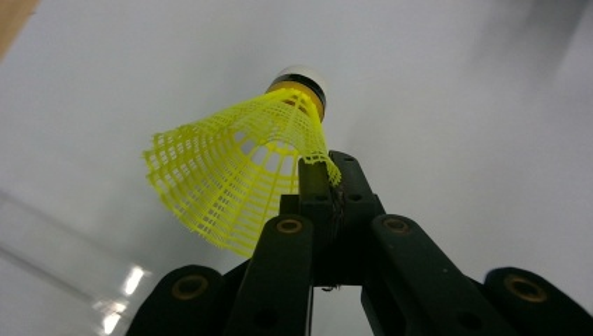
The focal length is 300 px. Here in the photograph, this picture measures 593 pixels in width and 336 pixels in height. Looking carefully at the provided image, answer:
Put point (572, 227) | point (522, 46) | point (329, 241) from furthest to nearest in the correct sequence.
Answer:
point (522, 46) → point (572, 227) → point (329, 241)

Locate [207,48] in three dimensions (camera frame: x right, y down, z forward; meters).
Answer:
(-0.072, -0.098, 0.249)

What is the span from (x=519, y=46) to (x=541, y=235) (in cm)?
15.5

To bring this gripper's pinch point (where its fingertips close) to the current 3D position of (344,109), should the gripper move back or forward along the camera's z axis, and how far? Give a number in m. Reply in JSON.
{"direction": "forward", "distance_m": 0.130}

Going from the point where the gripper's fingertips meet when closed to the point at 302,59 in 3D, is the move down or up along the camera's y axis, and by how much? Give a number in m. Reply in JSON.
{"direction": "up", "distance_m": 0.095}

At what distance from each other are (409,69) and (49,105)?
29.2 cm

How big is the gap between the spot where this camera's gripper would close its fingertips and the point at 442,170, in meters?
0.16

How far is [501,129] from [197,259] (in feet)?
0.85

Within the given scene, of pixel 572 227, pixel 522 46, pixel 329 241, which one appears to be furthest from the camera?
pixel 522 46

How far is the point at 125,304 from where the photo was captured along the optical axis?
0.22m

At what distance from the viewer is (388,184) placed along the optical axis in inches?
9.25

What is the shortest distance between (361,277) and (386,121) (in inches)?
7.21

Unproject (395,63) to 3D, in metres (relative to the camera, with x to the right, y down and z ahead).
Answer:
(0.082, -0.085, 0.248)

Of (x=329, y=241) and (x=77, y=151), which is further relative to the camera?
(x=77, y=151)

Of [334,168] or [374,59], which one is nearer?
[334,168]

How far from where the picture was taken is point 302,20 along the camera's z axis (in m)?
0.25

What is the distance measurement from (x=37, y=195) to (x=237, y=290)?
249 millimetres

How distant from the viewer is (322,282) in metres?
0.08

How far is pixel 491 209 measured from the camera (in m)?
0.23

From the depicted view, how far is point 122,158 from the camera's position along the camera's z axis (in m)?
0.23

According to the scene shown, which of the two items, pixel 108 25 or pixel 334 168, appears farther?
pixel 108 25

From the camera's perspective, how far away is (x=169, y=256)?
22.5 centimetres

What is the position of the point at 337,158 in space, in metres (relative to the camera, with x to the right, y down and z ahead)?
(0.016, -0.003, 0.111)

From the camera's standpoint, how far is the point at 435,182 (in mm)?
235

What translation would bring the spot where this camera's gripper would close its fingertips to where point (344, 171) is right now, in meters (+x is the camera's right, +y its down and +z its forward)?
(0.005, -0.005, -0.014)

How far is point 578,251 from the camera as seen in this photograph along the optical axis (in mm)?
228

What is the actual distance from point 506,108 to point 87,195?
0.34 meters
